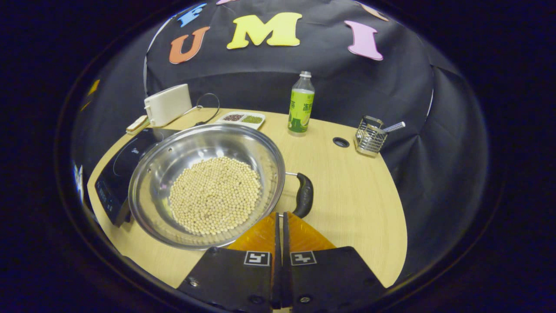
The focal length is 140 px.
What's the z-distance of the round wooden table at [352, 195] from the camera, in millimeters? 240 mm
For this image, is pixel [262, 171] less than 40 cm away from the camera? yes
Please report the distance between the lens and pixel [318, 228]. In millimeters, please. 189 mm
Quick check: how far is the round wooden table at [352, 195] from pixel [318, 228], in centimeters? 10.6 cm
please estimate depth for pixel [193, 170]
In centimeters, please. 23.7 cm
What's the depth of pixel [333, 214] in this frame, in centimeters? 20.9 cm
